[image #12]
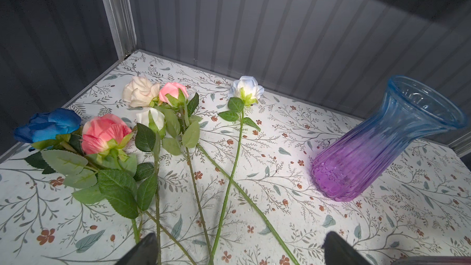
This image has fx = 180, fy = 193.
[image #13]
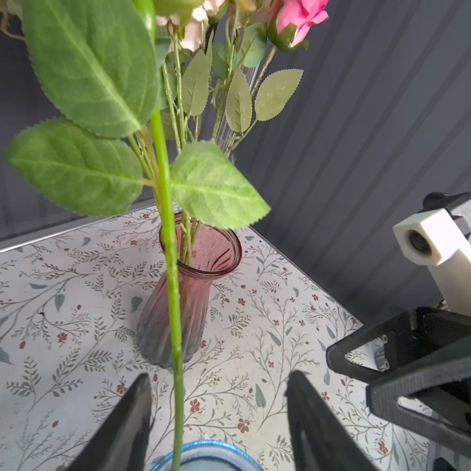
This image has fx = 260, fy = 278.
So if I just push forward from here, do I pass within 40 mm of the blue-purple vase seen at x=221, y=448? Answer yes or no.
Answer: no
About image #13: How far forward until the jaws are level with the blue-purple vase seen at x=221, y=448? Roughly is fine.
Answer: Around 31 mm to go.
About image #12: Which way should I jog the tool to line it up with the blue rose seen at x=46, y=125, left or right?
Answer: Pretty sure it's left.
